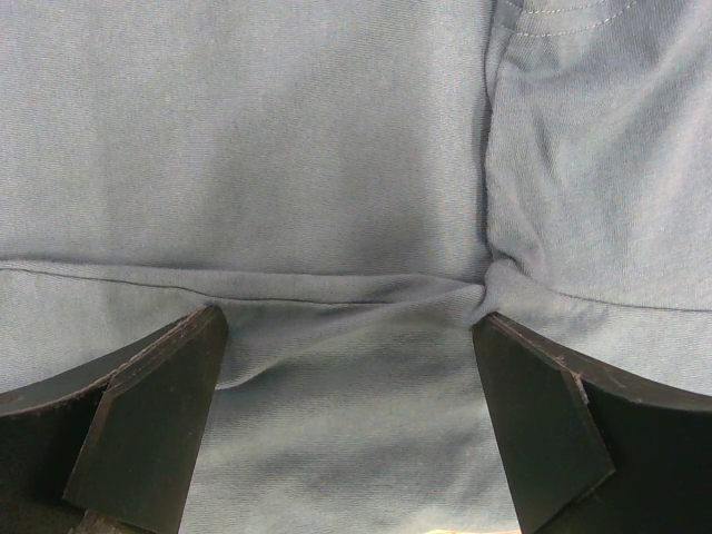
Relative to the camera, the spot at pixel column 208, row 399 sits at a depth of 14 cm.
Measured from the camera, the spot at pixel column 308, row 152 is 14 cm away.
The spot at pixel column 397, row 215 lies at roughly 15 cm from the camera.
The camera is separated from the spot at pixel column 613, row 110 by 14 cm.
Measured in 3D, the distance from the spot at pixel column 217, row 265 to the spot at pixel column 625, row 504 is 13 cm.
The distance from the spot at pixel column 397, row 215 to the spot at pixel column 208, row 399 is 9 cm.
